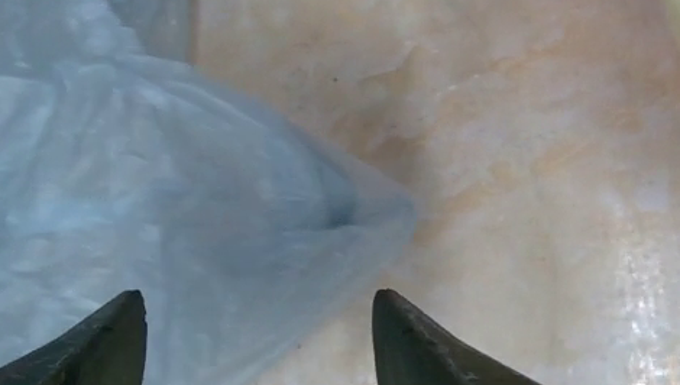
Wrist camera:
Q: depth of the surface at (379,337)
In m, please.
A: Roughly 0.141 m.
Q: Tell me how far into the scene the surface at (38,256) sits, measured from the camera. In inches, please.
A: It's 9.6 in away.
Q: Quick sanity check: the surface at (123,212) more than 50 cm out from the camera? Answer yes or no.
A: no
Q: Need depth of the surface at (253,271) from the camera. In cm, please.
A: Looks like 23.7 cm.
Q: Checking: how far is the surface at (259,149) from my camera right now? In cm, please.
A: 24.2 cm, roughly.
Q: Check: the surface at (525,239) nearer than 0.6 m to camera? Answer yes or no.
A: yes
